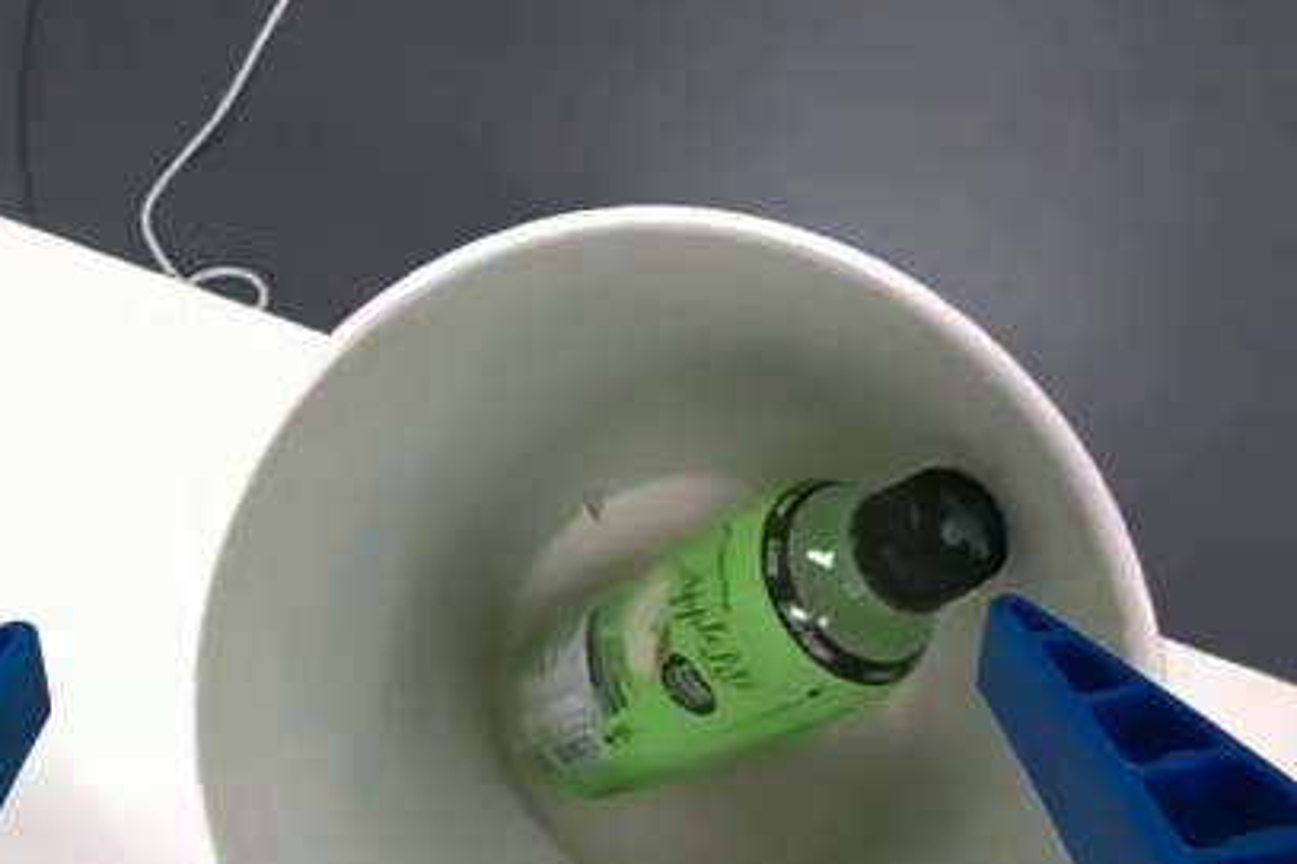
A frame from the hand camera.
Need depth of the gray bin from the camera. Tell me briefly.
I'd say 30.3 cm.
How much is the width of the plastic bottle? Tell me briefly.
My estimate is 6.1 cm.
